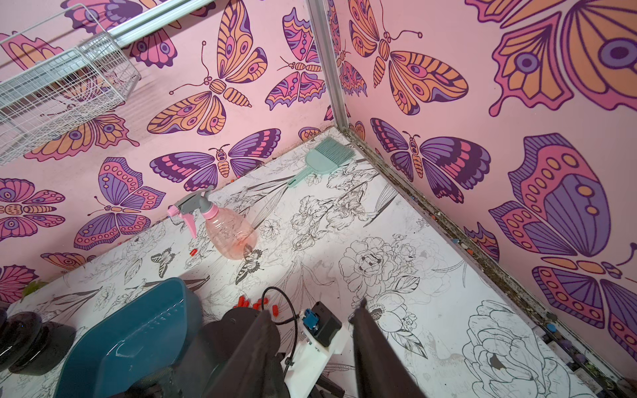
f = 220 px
In this image, the depth of point (x=53, y=297) is roughly 63.1 cm.
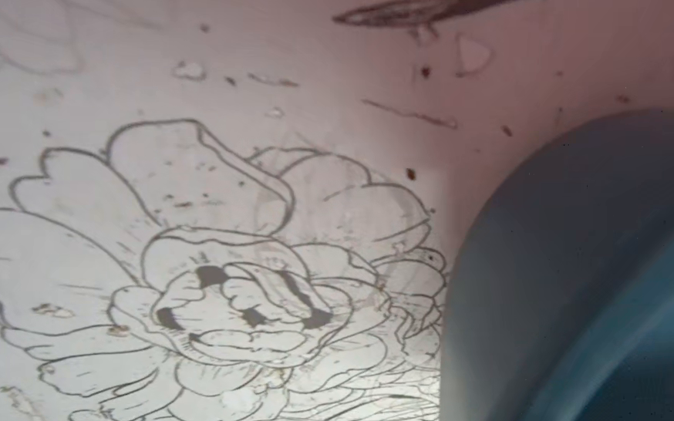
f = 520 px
In this image, the depth of point (x=1, y=306) is roughly 13.8 cm.
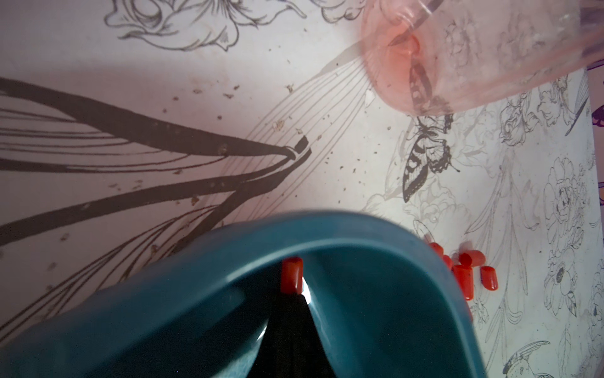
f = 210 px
In this image, the depth of point (x=203, y=83) is roughly 8.9 cm.
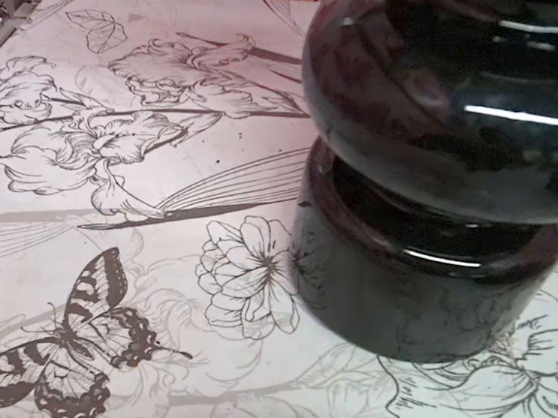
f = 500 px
In this image, the depth of point (x=151, y=271) is roughly 21.8 cm.
